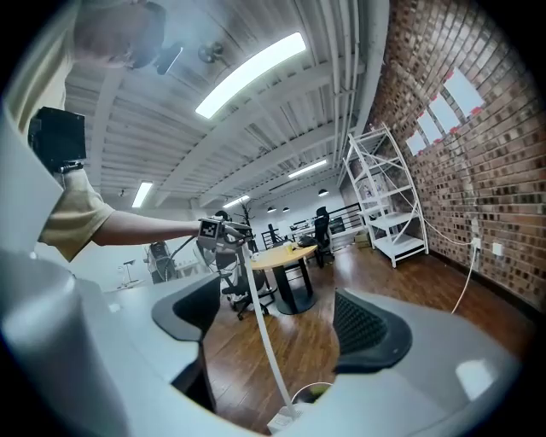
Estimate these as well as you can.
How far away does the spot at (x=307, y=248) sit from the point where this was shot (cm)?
134.3 cm.
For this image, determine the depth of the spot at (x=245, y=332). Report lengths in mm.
1130 mm.
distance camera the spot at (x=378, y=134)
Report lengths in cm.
135.2 cm.
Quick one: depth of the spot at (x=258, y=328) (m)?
1.173 m.
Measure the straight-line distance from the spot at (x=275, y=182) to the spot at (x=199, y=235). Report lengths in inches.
182.6 in.
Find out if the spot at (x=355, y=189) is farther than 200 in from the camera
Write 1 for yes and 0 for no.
0
